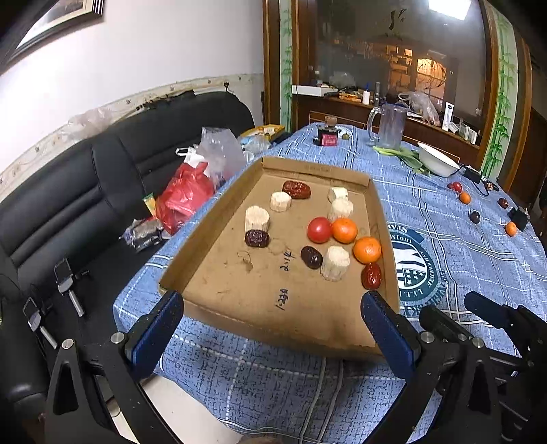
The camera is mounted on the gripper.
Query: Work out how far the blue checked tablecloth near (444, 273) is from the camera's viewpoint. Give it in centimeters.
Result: 21.3 cm
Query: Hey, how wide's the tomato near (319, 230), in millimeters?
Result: 29 mm
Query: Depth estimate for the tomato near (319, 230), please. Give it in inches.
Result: 9.3 in
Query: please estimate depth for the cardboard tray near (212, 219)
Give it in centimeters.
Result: 23.7 cm
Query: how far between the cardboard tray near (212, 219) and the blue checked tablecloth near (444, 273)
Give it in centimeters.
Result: 31.8 cm
